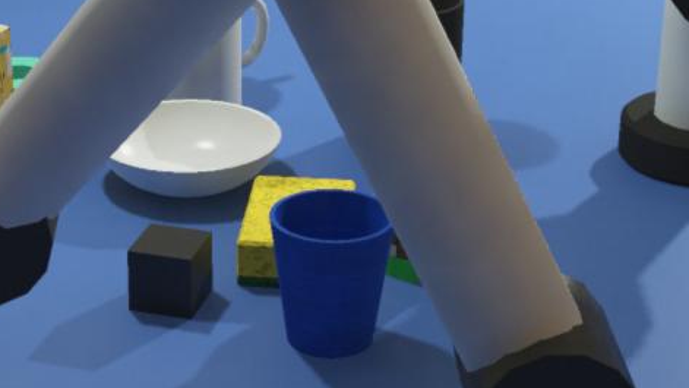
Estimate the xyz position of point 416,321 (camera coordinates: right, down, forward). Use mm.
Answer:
(43, 77, 1074)

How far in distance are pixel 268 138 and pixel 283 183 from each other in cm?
9.2

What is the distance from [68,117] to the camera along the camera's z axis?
0.791m

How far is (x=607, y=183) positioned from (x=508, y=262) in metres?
0.545

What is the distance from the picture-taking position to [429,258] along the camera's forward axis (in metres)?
0.739

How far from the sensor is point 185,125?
129.8cm

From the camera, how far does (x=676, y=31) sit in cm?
125.0

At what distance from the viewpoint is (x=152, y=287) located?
1067mm

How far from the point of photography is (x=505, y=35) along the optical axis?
5.090ft

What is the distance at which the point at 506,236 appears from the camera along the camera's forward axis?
2.410ft

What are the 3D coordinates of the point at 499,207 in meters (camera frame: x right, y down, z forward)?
(0.064, 0.005, 0.731)

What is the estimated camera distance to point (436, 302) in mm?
758

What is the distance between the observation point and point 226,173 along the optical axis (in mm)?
1192

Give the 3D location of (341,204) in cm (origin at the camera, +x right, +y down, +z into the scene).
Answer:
(-0.2, 0.6, 105.3)
